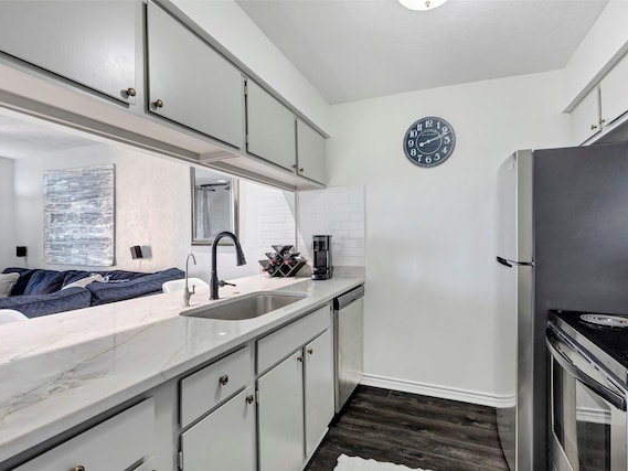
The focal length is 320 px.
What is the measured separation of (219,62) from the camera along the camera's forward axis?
1.53 metres

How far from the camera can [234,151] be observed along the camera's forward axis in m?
1.67

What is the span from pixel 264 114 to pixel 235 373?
144cm

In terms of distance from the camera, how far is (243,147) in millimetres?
1730

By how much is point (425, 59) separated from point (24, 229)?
203 inches

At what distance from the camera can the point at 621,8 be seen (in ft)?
4.69

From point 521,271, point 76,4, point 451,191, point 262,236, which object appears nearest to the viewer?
point 76,4

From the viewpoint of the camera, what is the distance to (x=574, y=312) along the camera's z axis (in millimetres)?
1474

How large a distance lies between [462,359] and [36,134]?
457 cm

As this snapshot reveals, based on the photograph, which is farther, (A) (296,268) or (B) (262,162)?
(A) (296,268)

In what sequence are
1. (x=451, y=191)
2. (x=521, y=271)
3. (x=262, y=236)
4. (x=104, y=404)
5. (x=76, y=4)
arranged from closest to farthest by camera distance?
1. (x=104, y=404)
2. (x=76, y=4)
3. (x=521, y=271)
4. (x=451, y=191)
5. (x=262, y=236)

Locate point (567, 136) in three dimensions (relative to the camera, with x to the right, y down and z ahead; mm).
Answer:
(1794, -701, 2206)

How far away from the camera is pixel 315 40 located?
6.26ft

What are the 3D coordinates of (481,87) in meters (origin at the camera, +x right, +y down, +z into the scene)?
(1.29, -1.13, 2.40)

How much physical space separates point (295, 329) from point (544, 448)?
1329 mm

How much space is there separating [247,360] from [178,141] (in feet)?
3.39

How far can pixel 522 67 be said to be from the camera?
2.21 metres

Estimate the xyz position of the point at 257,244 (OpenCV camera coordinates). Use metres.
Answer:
(-0.53, 0.08, 3.01)

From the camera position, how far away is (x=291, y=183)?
2.73 metres

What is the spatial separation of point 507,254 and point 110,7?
206 centimetres

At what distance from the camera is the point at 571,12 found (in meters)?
1.64

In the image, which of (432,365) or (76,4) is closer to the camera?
(76,4)
